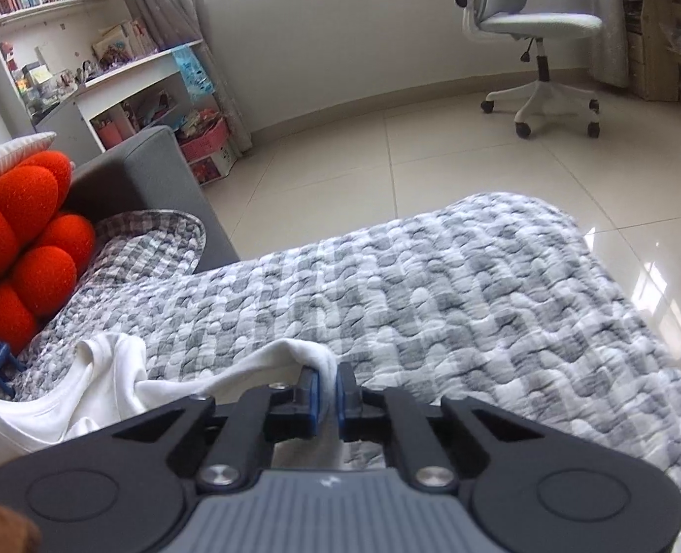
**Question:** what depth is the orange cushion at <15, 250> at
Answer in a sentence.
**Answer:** From the viewpoint of this photo, the orange cushion at <15, 250> is 40.1 centimeters away.

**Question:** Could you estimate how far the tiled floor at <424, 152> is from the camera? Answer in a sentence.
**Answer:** Measured from the camera, the tiled floor at <424, 152> is 132.0 centimeters away.

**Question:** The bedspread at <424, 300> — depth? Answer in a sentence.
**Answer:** The distance from the camera to the bedspread at <424, 300> is 24.6 centimeters.

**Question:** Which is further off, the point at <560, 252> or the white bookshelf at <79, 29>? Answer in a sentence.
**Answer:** Out of the point at <560, 252> and the white bookshelf at <79, 29>, the one further from the camera is the white bookshelf at <79, 29>.

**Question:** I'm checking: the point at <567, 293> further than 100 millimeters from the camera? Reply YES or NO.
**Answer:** YES

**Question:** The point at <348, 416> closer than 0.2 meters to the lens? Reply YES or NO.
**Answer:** YES

